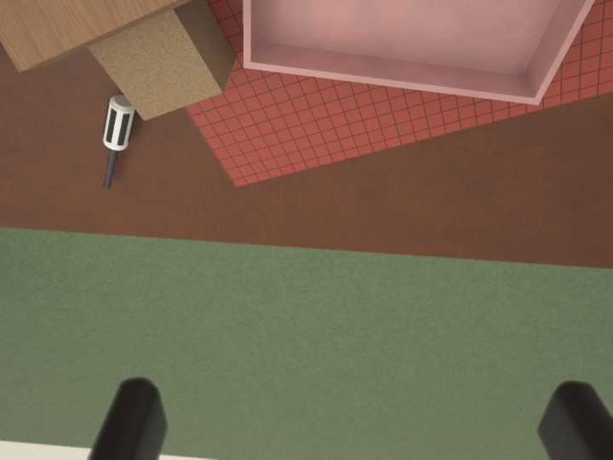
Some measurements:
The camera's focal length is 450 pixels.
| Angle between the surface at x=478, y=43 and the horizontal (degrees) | 0 deg |
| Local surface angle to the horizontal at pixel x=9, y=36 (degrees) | 18 deg |
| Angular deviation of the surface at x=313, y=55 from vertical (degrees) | 0 deg |
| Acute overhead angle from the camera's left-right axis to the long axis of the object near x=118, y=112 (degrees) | 64 deg |
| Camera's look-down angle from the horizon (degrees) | 43 deg |
